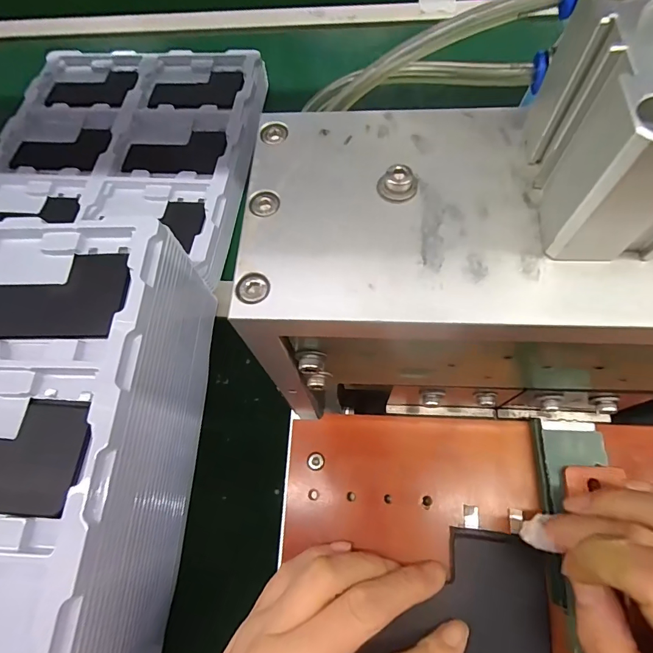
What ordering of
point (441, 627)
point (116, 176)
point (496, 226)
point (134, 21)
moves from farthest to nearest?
point (134, 21) > point (116, 176) > point (441, 627) > point (496, 226)

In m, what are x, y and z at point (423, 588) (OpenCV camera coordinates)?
(0.044, 0.119, 0.182)

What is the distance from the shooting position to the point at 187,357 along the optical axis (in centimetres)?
31.7

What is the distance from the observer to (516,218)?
116 mm

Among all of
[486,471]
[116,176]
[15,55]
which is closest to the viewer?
[486,471]

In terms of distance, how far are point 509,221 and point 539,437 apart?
0.143 m

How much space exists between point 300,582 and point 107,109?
535 mm

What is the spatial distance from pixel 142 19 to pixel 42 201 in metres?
0.313

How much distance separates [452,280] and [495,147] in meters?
0.051

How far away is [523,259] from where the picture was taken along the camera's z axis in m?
0.111

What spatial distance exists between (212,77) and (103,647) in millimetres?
545

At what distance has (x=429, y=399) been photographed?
196 mm

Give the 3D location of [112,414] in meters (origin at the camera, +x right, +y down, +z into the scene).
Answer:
(-0.120, 0.049, 0.223)

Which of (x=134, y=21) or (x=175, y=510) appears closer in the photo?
(x=175, y=510)

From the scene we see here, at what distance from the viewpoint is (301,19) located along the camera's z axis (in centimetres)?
55.6

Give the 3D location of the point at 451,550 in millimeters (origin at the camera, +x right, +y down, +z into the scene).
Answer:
(62, 111, 198)

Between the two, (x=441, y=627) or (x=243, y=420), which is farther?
(x=243, y=420)

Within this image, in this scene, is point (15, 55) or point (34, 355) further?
point (15, 55)

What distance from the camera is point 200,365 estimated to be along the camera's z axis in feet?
1.127

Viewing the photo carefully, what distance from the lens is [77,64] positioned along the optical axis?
1.656 feet

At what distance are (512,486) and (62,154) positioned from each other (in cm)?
52.9

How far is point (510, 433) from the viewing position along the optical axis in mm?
217

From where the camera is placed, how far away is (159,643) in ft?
0.911
